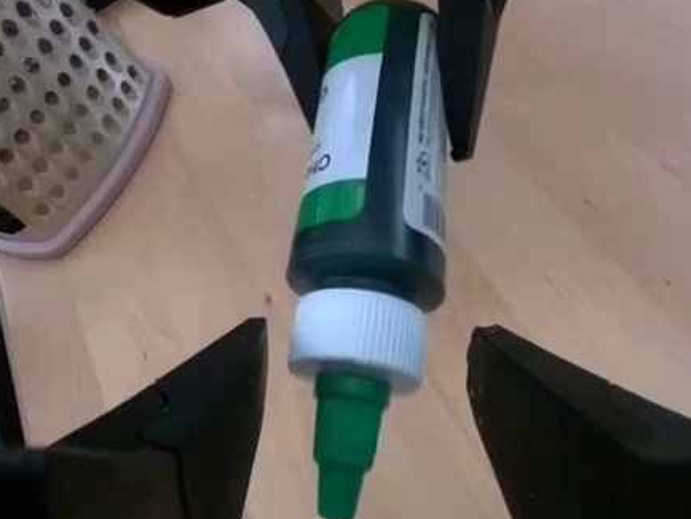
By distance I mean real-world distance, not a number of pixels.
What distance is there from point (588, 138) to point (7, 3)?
0.958ft

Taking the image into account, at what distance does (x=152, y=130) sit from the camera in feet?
1.061

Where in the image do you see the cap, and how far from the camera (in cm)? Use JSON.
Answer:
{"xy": [358, 334], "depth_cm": 9.4}

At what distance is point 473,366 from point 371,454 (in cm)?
2.6

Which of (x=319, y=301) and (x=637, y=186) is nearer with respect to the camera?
(x=319, y=301)

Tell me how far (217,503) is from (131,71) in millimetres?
304

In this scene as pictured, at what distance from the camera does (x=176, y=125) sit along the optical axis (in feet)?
1.065

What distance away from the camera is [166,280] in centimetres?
27.8

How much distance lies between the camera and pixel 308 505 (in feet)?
0.708

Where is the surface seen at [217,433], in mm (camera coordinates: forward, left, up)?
(70, 17, -24)

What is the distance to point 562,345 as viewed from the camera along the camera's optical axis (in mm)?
219

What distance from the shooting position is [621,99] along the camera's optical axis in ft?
0.846

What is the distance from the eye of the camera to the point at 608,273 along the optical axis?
0.741ft

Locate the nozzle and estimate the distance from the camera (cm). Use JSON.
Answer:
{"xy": [345, 436], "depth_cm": 9.3}

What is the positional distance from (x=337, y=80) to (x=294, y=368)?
6.9 cm

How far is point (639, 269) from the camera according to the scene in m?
0.224

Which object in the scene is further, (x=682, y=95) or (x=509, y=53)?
(x=509, y=53)

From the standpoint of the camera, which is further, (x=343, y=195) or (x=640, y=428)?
(x=343, y=195)

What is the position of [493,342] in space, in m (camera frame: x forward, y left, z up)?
(0.093, -0.026, -0.015)
